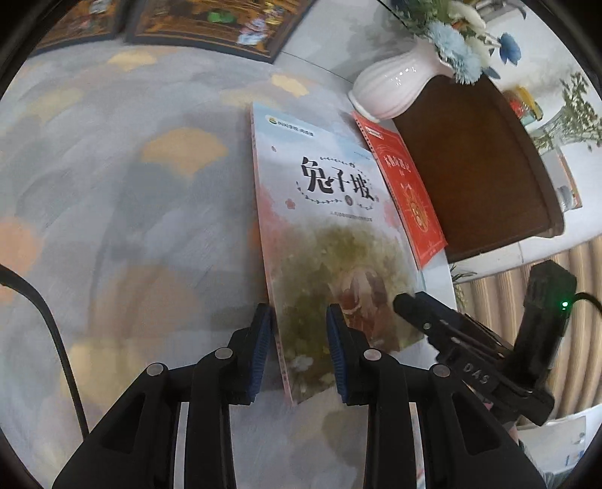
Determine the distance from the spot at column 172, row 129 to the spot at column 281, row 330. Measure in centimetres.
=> 16.2
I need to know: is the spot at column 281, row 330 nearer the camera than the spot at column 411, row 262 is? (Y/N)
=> Y
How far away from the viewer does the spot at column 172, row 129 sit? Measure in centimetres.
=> 13.7
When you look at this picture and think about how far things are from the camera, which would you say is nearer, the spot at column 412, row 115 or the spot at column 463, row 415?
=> spot at column 463, row 415
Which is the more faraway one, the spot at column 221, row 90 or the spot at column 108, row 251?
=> spot at column 221, row 90
